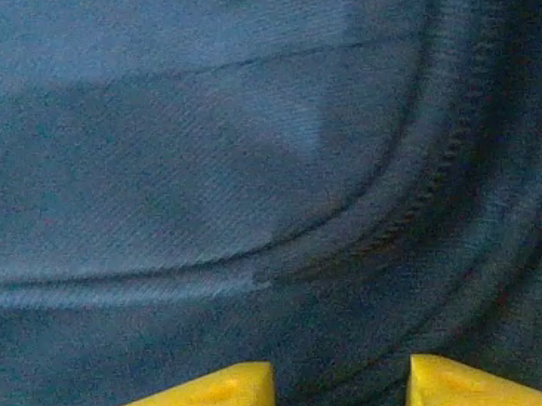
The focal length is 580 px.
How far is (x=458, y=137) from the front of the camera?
0.264ft

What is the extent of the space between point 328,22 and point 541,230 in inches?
1.76

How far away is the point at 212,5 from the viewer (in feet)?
0.26

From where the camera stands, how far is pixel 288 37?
7.7 centimetres

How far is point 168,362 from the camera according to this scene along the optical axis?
9.9 cm

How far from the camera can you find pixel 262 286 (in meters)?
0.09

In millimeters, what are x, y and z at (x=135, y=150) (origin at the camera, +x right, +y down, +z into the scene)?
(-20, -8, 87)

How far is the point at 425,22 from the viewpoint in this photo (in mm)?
75

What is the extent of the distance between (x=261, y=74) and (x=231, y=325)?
40 mm

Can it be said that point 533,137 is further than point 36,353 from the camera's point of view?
No

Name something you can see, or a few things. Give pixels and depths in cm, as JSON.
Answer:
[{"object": "backpack", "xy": [153, 110], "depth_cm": 8.5}]

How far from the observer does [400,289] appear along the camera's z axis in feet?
0.29

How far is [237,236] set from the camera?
0.09m

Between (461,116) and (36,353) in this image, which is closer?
(461,116)

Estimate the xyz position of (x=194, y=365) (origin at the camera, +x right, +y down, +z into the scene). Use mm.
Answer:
(-12, 26, 98)

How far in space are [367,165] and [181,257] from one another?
32mm
